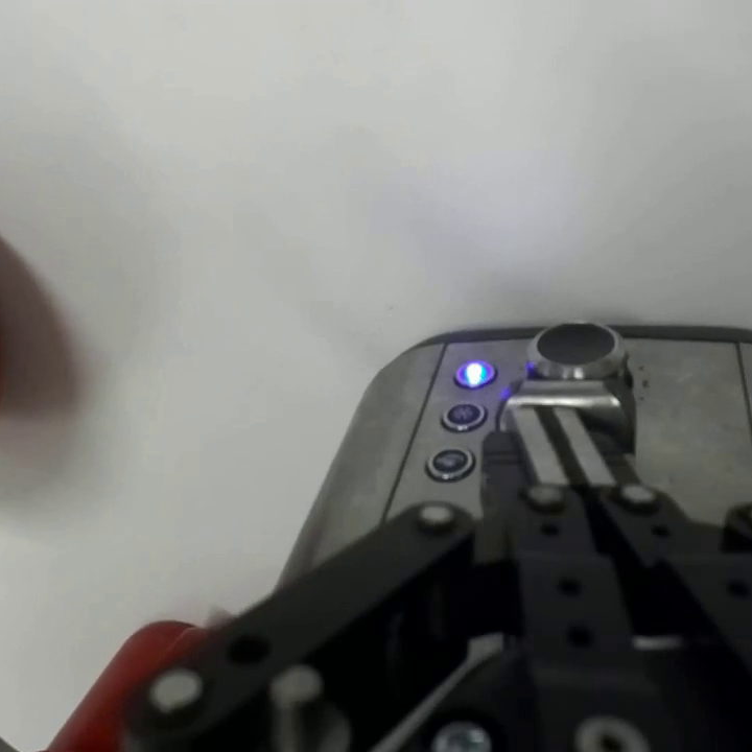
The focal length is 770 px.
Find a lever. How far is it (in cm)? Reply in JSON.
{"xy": [564, 394], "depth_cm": 17.7}
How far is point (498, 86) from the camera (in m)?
0.21
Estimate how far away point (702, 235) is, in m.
0.22
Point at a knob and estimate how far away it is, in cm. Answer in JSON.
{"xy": [579, 348], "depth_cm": 19.2}
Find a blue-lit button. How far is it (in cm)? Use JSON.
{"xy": [474, 373], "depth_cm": 22.6}
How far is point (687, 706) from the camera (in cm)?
8.8
